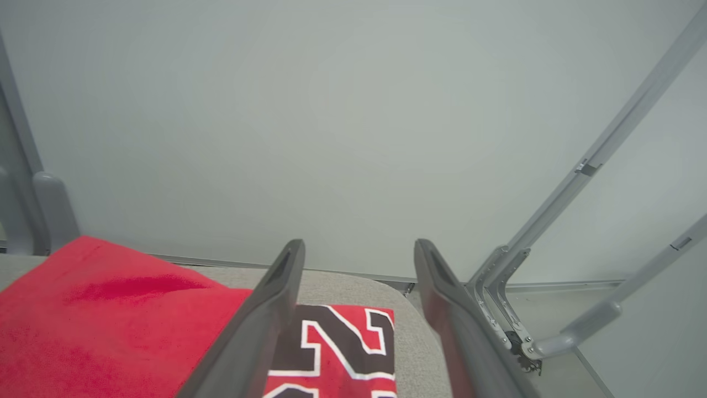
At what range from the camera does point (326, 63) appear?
385mm

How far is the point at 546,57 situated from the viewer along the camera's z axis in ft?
1.37

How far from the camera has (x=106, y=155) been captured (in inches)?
16.33

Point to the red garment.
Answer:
(110, 320)

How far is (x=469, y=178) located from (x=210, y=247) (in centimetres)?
54.4

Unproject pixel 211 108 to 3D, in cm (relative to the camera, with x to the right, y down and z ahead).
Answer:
(-20.8, -16.4, 39.8)

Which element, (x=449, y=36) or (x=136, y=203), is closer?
(x=449, y=36)

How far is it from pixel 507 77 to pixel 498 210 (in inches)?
11.23

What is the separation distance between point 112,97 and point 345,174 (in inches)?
14.05

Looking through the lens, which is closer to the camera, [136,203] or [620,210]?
[136,203]

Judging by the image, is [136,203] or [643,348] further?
[643,348]

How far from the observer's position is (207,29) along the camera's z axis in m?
0.34

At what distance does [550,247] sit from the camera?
0.72m

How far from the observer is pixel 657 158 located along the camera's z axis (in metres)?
0.57

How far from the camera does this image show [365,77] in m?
0.40

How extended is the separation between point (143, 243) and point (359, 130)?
1.541ft

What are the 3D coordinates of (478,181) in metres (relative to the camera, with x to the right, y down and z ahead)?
(0.252, -0.078, 0.550)

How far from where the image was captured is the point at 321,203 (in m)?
0.53
